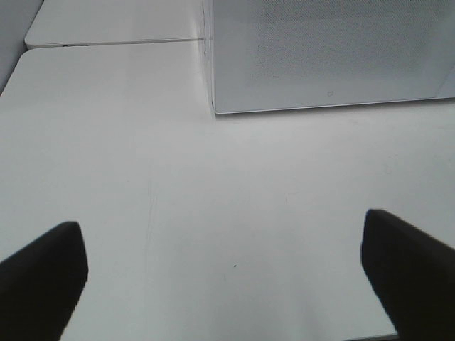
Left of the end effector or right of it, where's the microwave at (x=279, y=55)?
Right
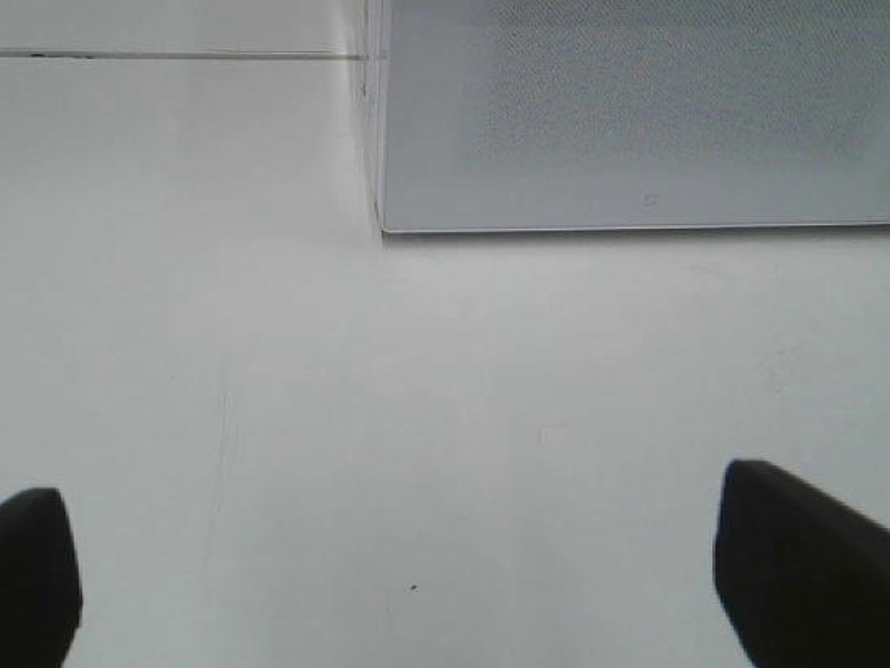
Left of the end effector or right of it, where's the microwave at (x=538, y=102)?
Right
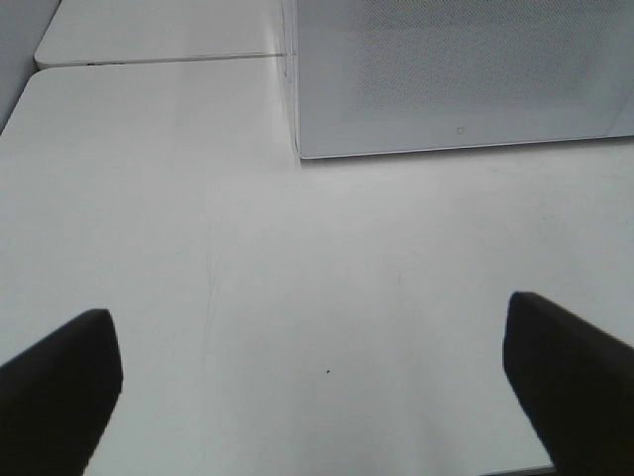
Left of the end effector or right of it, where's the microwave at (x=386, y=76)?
Right
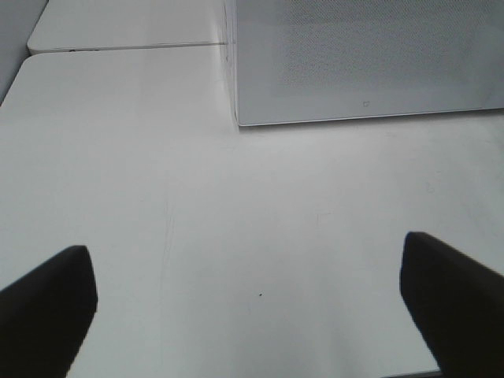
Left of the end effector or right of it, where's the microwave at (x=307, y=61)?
Right
